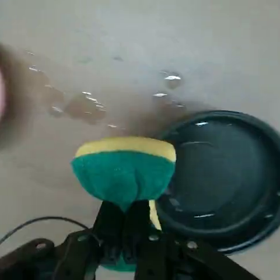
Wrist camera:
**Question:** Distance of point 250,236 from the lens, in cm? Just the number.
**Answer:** 24

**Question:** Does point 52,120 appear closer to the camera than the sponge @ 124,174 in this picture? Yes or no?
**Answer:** no

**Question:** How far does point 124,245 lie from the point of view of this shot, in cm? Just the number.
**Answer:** 11

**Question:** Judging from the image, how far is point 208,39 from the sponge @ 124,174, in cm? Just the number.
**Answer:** 16

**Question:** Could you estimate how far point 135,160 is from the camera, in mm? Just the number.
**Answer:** 141

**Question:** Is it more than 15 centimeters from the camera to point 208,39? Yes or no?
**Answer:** yes

